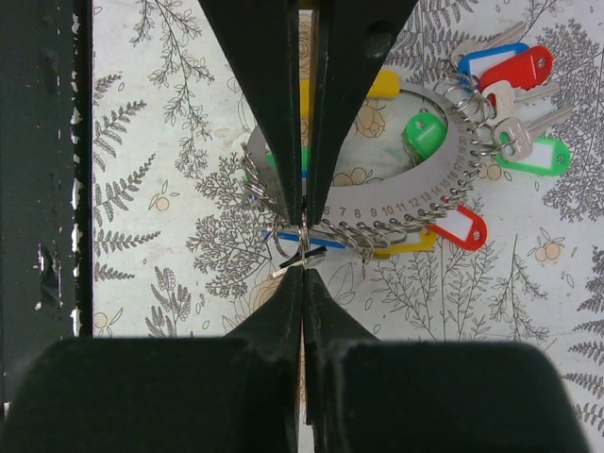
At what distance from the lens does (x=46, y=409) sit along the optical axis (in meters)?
0.031

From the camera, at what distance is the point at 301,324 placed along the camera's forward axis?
0.092 m

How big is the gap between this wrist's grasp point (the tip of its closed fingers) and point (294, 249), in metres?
0.061

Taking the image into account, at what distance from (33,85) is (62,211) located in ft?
0.227

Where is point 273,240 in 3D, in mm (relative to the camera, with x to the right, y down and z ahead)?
(-18, 5, 209)

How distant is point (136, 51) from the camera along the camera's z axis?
0.201 metres

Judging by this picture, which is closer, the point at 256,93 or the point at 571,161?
the point at 256,93

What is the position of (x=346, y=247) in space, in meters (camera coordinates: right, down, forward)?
(0.024, 0.010, 0.212)

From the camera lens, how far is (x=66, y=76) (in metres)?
0.198

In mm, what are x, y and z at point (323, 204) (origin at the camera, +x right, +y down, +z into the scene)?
(6, -10, 135)

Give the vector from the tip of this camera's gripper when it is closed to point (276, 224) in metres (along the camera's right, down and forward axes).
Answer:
(-0.015, -0.022, 0.055)

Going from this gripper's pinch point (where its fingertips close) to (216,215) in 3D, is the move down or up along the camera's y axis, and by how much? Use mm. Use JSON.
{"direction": "up", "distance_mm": 27}

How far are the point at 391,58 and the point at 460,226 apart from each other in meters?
0.105

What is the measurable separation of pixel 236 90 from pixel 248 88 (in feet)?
0.399

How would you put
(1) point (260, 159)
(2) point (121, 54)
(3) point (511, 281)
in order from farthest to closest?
(3) point (511, 281)
(2) point (121, 54)
(1) point (260, 159)

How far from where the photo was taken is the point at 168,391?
0.103 feet

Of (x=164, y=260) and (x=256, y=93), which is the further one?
(x=164, y=260)

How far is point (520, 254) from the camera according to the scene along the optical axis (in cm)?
22.0

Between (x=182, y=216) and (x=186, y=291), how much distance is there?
0.042 meters

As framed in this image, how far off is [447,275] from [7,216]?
248mm

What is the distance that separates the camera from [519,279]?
0.221m

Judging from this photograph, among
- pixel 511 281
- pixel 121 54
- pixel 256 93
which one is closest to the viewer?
pixel 256 93

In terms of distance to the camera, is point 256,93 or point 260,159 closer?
point 256,93

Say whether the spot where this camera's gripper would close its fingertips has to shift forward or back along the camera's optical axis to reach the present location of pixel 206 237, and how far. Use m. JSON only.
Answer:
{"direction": "forward", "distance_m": 0.057}

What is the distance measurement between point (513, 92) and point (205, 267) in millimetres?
207

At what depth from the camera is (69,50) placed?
198 millimetres

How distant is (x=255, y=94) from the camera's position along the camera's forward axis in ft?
0.313
